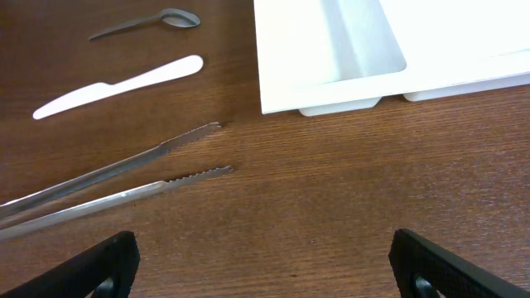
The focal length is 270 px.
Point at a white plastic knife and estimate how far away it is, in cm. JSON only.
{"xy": [183, 67], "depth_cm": 25.6}
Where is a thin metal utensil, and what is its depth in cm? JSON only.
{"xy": [159, 186], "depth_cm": 20.3}
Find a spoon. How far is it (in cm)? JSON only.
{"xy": [180, 19], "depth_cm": 28.8}
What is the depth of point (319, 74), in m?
0.228
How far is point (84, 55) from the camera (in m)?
0.295
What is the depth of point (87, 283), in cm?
7.0
